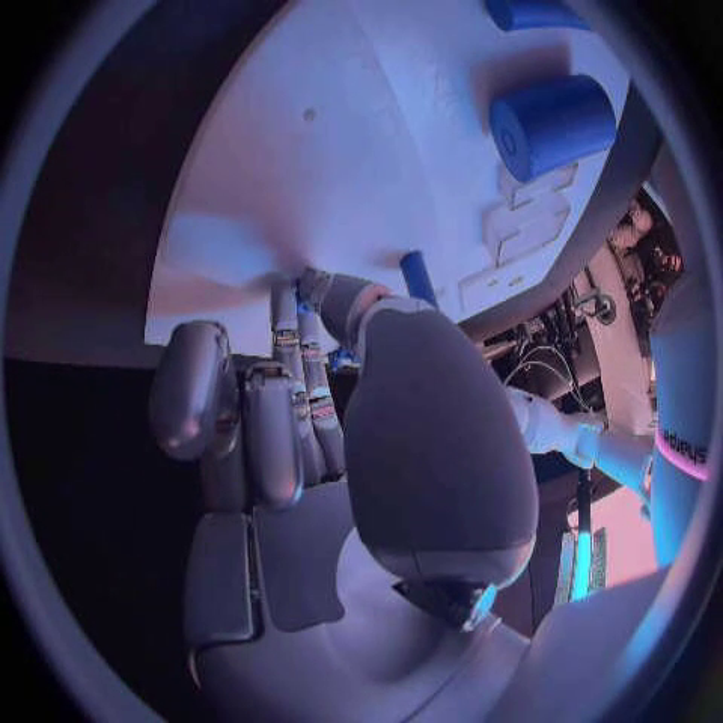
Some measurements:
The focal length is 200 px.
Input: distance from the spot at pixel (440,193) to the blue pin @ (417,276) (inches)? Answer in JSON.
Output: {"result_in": 1.8}
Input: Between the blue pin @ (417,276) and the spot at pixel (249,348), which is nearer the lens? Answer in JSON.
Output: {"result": "blue pin @ (417,276)"}
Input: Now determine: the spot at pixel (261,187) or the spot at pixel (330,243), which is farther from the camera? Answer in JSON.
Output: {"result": "spot at pixel (330,243)"}
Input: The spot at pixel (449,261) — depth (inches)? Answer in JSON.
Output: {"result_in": 6.4}
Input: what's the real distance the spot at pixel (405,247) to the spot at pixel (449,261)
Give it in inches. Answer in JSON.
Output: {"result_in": 2.2}
